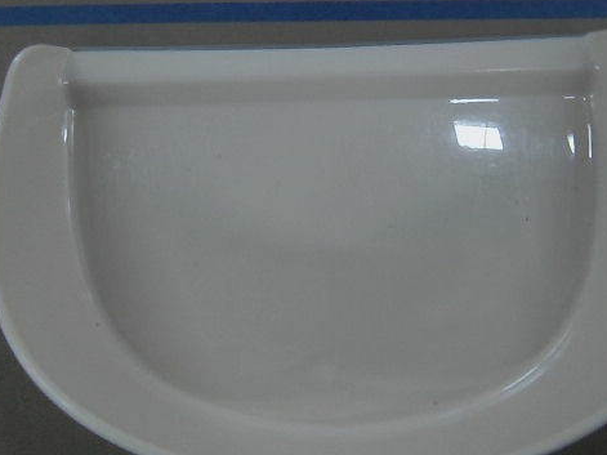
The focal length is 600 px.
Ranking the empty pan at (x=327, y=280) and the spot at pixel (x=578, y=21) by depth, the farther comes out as the spot at pixel (x=578, y=21).
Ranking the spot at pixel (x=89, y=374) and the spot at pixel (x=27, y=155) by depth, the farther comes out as the spot at pixel (x=27, y=155).
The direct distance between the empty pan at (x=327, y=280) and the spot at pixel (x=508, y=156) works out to 8.5 cm.
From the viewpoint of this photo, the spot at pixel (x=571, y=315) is 21.4 cm away.
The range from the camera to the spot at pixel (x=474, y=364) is 21.0 cm.
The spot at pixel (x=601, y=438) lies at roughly 20.3 cm from the camera.
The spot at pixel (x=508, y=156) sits 23.1 cm from the camera.
